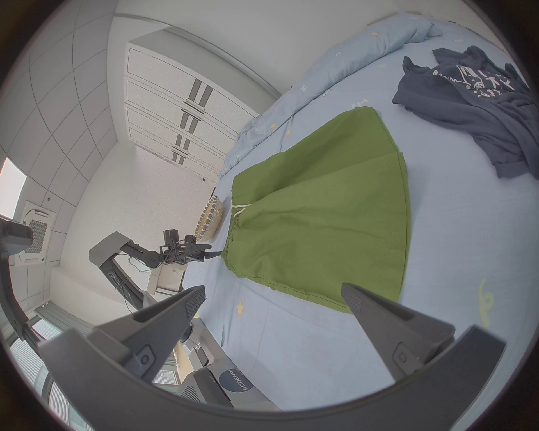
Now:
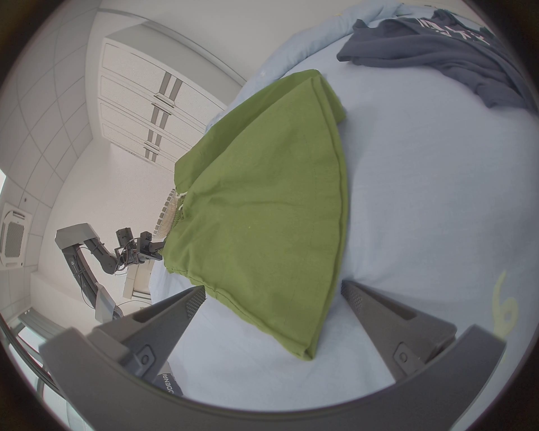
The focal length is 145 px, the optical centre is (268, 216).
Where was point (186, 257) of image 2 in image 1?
[258, 266]
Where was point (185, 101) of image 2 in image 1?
[216, 107]
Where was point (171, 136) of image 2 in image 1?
[200, 141]
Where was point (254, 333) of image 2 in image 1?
[349, 319]
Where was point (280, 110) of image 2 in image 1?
[372, 172]
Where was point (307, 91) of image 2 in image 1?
[395, 166]
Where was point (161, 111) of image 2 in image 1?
[190, 117]
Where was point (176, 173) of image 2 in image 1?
[235, 186]
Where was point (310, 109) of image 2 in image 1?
[396, 180]
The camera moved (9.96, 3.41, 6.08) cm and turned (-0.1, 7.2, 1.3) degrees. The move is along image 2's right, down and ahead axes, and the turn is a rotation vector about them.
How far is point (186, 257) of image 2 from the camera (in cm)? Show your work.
In image 1: (258, 266)
Lens distortion: too large to triangulate
Depth: about 24.9 cm
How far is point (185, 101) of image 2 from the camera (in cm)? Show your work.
In image 1: (216, 107)
Lens distortion: too large to triangulate
Depth: about 98.2 cm
